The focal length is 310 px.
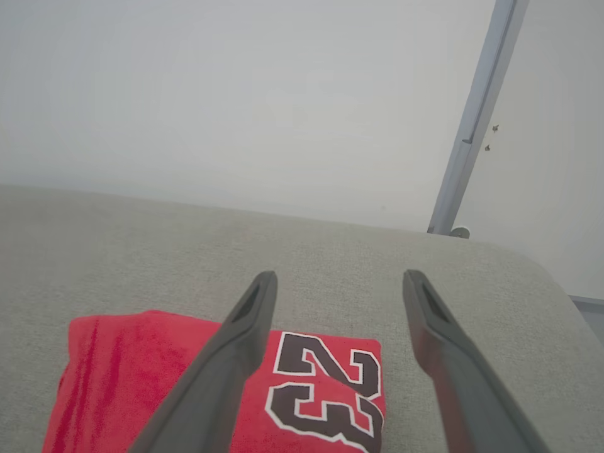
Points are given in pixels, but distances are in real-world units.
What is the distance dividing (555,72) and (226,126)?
61.1cm

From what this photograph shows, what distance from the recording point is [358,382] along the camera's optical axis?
22.6 cm

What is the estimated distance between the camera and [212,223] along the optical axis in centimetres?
45.4

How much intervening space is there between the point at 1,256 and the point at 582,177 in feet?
3.172

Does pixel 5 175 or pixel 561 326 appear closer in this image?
pixel 561 326

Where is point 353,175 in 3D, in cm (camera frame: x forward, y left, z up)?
(62.6, -10.5, 10.5)

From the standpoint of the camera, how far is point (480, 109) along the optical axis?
0.534 m

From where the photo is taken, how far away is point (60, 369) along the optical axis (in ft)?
0.862

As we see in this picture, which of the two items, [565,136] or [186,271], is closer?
[186,271]

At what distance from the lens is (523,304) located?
0.336 meters

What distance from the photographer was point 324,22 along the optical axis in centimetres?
49.4

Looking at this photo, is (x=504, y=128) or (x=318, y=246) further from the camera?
(x=504, y=128)

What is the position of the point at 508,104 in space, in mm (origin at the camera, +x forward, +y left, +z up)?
(540, -385, 229)

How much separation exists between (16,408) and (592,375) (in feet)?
1.585

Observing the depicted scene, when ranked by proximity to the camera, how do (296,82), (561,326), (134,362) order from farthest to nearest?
(296,82) > (561,326) > (134,362)

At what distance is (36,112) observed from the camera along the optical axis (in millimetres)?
656

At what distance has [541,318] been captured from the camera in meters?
0.318

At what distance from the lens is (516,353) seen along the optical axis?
0.905ft

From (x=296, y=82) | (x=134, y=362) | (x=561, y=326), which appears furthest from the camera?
(x=296, y=82)

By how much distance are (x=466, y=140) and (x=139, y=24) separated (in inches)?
24.28

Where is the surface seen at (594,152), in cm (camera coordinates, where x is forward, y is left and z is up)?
(55.6, -58.9, 14.9)

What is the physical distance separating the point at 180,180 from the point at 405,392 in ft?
1.992

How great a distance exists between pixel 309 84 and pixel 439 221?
0.396 meters
